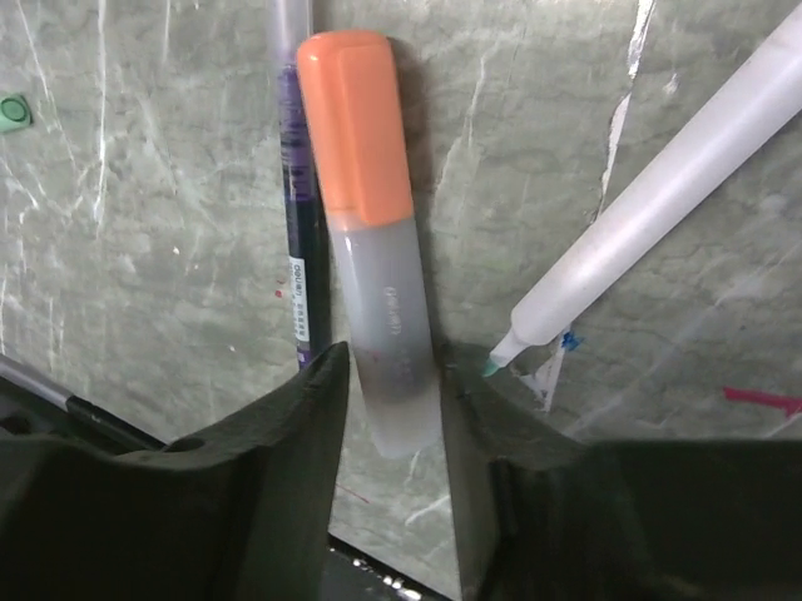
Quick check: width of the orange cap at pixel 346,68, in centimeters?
Best guess: 2.3 centimeters.

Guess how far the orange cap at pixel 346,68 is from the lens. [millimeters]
The orange cap at pixel 346,68 sits about 114 millimeters away.

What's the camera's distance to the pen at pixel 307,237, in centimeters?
15.1 centimeters, roughly.

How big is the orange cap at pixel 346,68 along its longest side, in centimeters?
It's 4.6 centimeters long.

